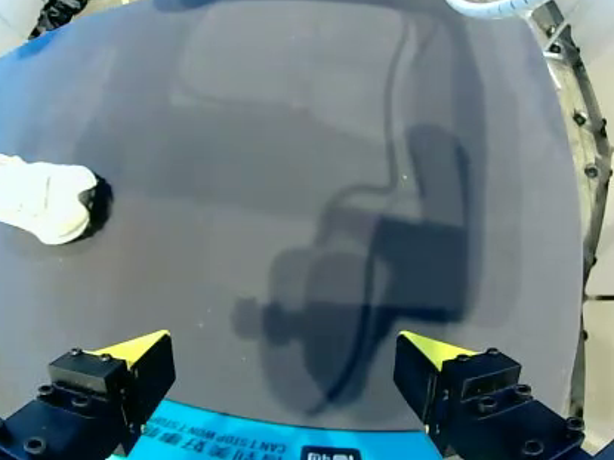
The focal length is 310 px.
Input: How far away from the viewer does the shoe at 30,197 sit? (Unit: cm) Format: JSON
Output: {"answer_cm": 28}
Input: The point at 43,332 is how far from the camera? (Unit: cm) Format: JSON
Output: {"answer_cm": 32}
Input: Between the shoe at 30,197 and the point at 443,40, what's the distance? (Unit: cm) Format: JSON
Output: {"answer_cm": 61}
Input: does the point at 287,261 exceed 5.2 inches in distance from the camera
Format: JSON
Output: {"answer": true}
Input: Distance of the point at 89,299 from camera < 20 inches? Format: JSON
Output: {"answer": true}
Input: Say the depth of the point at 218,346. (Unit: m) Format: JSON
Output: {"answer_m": 0.31}
